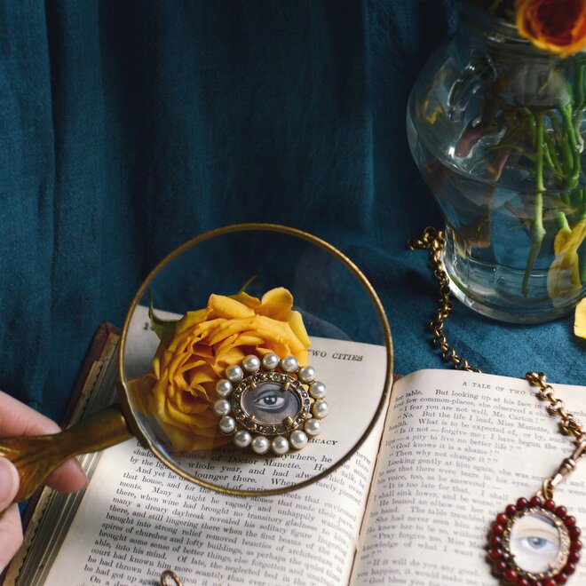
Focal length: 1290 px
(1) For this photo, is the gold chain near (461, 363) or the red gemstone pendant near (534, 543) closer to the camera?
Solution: the red gemstone pendant
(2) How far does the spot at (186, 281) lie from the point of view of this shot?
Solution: 51.8 cm
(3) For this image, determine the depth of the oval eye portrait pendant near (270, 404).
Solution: 49.3 cm
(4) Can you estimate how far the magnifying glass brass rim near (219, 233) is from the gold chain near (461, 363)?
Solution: 13.2 cm
